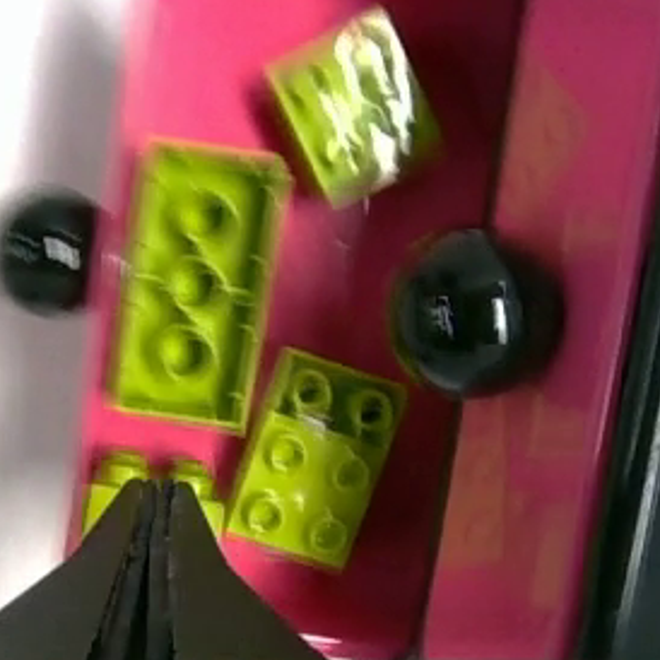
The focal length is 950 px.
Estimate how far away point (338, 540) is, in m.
0.234
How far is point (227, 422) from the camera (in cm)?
22.7
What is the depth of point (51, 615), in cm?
9.1
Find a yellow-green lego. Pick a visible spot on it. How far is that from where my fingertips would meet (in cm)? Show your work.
Where the fingertips would meet: pixel (158, 502), depth: about 14.9 cm
Yellow-green lego: pixel (210, 203), depth: about 22.2 cm
Forward = object depth - fingertip depth = 22.2 - 14.9 = 7.3 cm
Right of the fingertips: about 0.9 cm
Down from the fingertips: about -6.2 cm
Distance = sqrt(forward^2 + right^2 + down^2) = sqrt(7.3^2 + 0.9^2 + (-6.2)^2) = 9.6 cm
